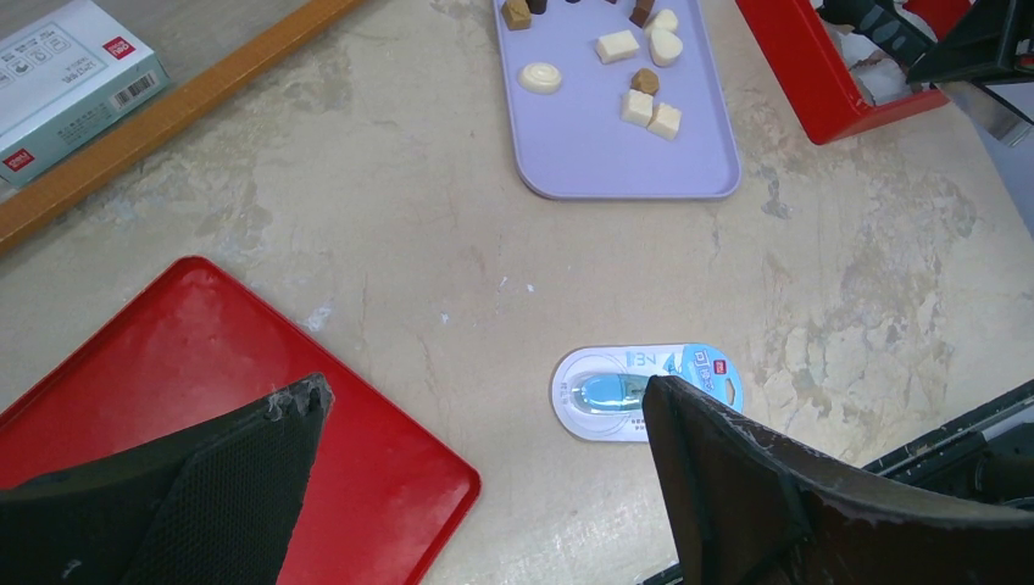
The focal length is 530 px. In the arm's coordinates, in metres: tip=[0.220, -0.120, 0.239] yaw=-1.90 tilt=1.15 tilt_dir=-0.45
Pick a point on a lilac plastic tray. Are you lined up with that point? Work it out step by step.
Lilac plastic tray: pixel (590, 157)
Spot straight below the gripper: (422, 431)
Offset right in the picture ≈ 0.128 m
Offset up in the picture ≈ 0.233 m
Picture right, in the arm's axes = (cos(yaw), sin(yaw)) = (cos(-1.90), sin(-1.90)) = (-0.323, -0.946)
Picture up, in the arm's axes = (-sin(yaw), cos(yaw)) = (0.946, -0.323)
Move = offset right × picture right + offset up × picture up = 0.128 × (-0.323, -0.946) + 0.233 × (0.946, -0.323) = (0.179, -0.196) m
Target = tip + move = (0.220, -0.120) + (0.179, -0.196) = (0.399, -0.316) m
Length of the move = √(0.179² + (-0.196)²) = 0.265 m
Lined up (within 0.02 m)? 0.265 ≥ 0.02, so no
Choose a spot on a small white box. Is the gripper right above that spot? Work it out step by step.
Small white box: pixel (81, 72)
Spot straight below the gripper: (422, 431)
Offset right in the picture ≈ -0.219 m
Offset up in the picture ≈ 0.198 m
Picture right, in the arm's axes = (cos(yaw), sin(yaw)) = (cos(-1.90), sin(-1.90)) = (-0.323, -0.946)
Picture up, in the arm's axes = (-sin(yaw), cos(yaw)) = (0.946, -0.323)
Move = offset right × picture right + offset up × picture up = -0.219 × (-0.323, -0.946) + 0.198 × (0.946, -0.323) = (0.258, 0.143) m
Target = tip + move = (0.220, -0.120) + (0.258, 0.143) = (0.478, 0.023) m
Length of the move = √(0.258² + 0.143²) = 0.295 m
Lined up (within 0.02 m)? 0.295 ≥ 0.02, so no
